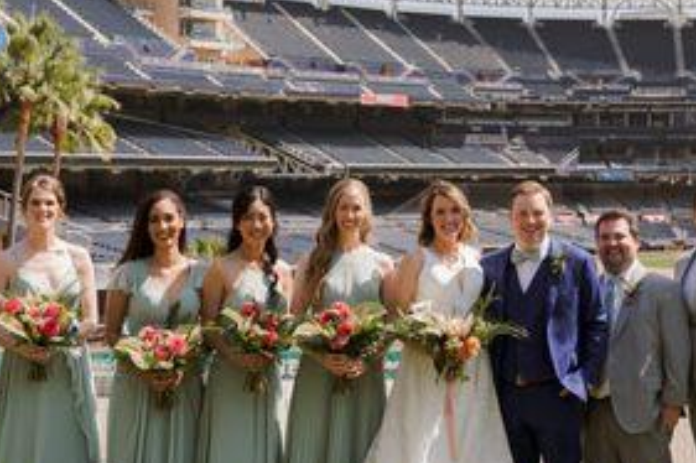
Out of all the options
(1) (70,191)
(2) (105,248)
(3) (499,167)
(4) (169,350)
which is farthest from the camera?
(3) (499,167)

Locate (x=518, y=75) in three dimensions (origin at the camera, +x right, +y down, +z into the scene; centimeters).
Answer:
(1115, -1017, 7789)

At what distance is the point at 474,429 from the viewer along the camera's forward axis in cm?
719

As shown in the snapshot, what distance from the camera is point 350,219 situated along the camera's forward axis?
7.25m

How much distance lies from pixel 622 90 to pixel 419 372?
72322 mm

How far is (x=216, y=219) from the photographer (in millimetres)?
53390

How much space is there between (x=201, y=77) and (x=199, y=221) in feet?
34.8

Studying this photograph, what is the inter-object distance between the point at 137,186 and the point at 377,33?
27.8 meters

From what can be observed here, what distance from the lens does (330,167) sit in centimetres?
6149

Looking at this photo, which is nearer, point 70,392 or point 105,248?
point 70,392

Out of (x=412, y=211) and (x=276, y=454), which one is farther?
(x=412, y=211)

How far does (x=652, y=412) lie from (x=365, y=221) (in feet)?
6.86

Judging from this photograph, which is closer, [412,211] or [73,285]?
[73,285]

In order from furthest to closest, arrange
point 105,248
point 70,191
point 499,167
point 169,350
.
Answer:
point 499,167 → point 70,191 → point 105,248 → point 169,350

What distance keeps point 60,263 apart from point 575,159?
68485 millimetres

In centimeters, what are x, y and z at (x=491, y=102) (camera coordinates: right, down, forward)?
(865, -775, 7206)

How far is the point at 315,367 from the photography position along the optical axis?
7348 mm

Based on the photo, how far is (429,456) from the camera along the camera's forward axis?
7.11 meters

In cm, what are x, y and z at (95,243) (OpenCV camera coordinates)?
(-915, 42, 4477)

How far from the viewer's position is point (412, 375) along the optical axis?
717cm

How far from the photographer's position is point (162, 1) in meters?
68.9

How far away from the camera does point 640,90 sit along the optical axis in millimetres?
76731

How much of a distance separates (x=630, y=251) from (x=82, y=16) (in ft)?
186
